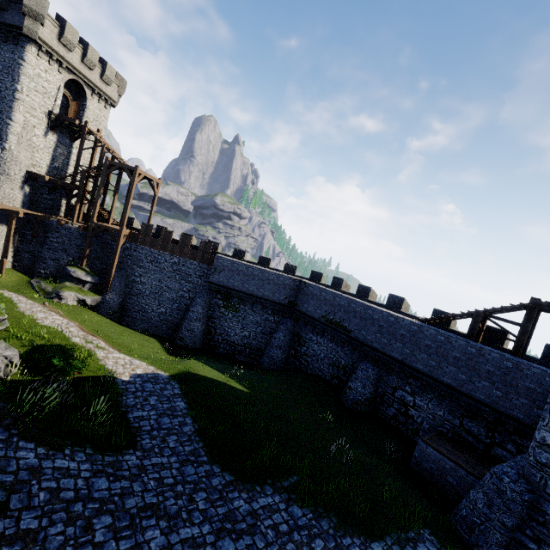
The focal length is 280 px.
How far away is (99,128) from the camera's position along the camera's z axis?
31.6m

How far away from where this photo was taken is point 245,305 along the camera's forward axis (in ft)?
84.1

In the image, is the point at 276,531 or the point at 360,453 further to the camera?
the point at 360,453

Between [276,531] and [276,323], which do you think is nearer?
[276,531]

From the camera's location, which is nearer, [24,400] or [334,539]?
[334,539]

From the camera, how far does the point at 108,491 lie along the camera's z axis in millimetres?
7727

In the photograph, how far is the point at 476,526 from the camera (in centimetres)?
1020

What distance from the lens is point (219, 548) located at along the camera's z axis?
7.38 meters

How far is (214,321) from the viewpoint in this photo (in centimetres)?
2603

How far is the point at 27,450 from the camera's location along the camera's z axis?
7.53 meters

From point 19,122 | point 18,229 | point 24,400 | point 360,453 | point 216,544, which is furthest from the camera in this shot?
point 18,229

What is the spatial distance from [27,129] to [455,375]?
37.7 meters

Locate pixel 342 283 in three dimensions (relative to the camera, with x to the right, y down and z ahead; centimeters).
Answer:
(644, 78, 2625)

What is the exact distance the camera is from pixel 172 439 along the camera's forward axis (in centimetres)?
1083

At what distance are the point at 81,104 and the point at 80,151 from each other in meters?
6.21

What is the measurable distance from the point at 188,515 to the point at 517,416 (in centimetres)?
1446

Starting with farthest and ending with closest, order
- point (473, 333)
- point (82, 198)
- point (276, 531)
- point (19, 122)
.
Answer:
point (82, 198), point (19, 122), point (473, 333), point (276, 531)

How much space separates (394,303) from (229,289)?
14272 mm

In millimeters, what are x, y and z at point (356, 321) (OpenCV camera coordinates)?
(5805, 3348, 19656)

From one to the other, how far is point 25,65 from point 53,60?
104 inches

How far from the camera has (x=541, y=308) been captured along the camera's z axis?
1296 cm

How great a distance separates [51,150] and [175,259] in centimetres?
1656

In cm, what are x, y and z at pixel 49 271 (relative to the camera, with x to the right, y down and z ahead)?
(-2083, -28, 2539)
